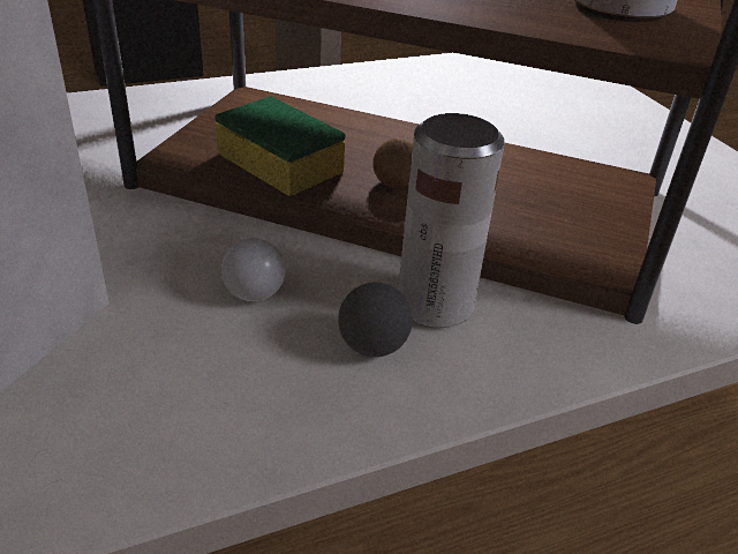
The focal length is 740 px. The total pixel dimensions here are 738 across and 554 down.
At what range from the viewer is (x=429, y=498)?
1105 mm

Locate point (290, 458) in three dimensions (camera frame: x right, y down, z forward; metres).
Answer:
(-0.043, 0.099, 0.403)

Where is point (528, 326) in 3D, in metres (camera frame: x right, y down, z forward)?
(0.108, 0.033, 0.502)

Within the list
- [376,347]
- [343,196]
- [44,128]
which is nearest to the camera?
[44,128]

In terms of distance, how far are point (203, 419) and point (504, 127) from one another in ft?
1.508

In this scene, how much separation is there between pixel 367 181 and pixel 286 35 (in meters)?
1.677

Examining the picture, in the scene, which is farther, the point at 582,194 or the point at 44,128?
the point at 582,194

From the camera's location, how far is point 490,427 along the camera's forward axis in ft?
1.405

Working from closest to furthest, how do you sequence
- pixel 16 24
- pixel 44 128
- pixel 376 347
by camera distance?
pixel 16 24 → pixel 44 128 → pixel 376 347

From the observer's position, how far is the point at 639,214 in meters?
0.592

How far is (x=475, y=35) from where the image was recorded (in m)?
0.444

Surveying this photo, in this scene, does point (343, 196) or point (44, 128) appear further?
point (343, 196)

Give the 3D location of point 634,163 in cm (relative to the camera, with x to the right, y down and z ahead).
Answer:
(25.1, -10.7, 69.9)

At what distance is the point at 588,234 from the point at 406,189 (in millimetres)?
147

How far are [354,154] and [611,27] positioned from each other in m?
0.253

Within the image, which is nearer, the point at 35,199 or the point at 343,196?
the point at 35,199

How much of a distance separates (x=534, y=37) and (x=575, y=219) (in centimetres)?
18.7

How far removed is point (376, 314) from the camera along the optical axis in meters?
0.440

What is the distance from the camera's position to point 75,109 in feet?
2.374

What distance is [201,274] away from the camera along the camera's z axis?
52.7cm

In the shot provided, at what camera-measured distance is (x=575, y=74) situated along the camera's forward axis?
43.6 centimetres

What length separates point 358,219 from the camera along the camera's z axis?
22.14 inches

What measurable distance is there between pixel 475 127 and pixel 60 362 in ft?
0.943
